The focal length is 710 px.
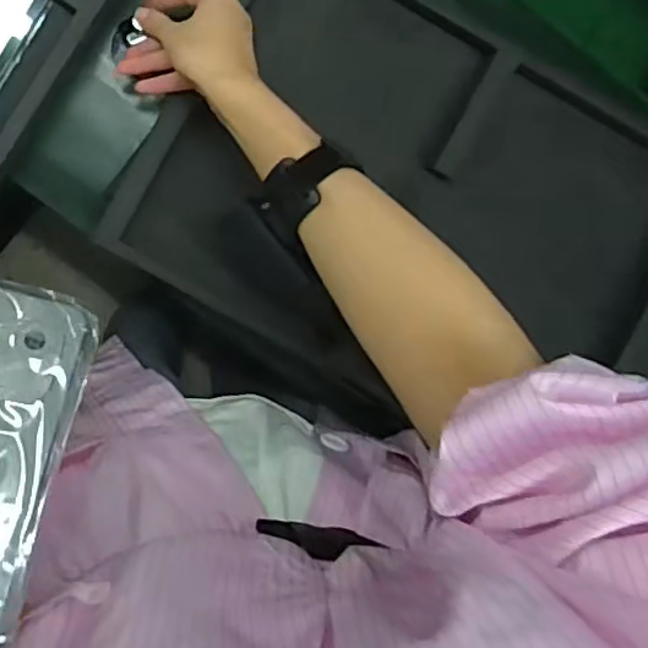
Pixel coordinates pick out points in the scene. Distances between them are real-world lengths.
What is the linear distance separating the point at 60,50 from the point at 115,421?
0.275 m

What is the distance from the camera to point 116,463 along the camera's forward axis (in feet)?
1.500

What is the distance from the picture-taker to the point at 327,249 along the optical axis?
40.1 centimetres

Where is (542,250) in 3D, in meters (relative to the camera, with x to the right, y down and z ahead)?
(0.176, -0.065, 0.616)

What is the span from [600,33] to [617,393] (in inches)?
21.12

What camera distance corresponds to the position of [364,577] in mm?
346

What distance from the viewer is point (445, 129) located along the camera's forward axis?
22.85 inches

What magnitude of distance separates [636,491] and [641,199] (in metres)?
0.401

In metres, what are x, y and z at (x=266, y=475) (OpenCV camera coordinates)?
(-0.037, 0.087, 0.444)

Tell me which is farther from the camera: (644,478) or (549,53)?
(549,53)

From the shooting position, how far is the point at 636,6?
689 mm

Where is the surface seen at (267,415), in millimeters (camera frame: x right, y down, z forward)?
(-40, 59, 497)

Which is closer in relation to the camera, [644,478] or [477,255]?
[644,478]

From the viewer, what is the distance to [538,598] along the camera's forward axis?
0.257 meters

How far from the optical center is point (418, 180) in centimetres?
59.3

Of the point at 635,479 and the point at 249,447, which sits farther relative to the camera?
the point at 249,447

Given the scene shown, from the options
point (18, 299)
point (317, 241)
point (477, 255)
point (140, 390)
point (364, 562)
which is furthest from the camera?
point (477, 255)

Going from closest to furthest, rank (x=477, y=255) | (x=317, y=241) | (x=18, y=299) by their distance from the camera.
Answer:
(x=18, y=299) → (x=317, y=241) → (x=477, y=255)

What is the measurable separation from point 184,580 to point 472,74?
44.0cm

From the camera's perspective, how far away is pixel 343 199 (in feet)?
1.292

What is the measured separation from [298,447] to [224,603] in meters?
0.171

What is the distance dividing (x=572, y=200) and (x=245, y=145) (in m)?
0.307

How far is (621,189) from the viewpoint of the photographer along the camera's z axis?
604 mm
